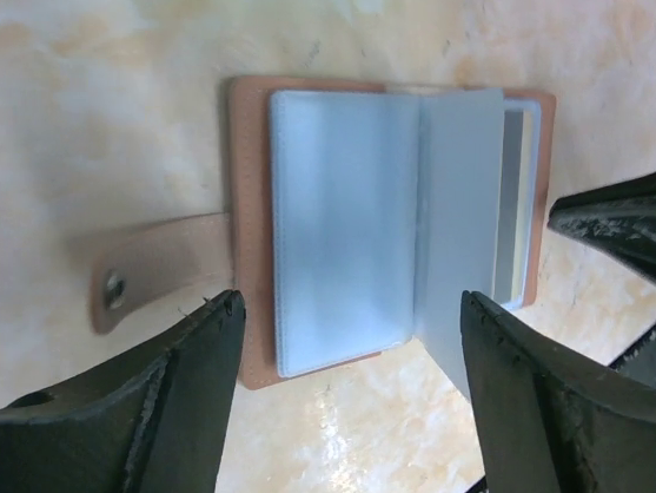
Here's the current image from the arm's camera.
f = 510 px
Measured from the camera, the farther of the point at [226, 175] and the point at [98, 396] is the point at [226, 175].
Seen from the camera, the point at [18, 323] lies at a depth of 13.8cm.
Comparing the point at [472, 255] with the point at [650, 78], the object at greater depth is the point at [650, 78].
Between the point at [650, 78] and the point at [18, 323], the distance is 33.1cm.
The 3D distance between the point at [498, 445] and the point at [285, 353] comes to 8.6cm.
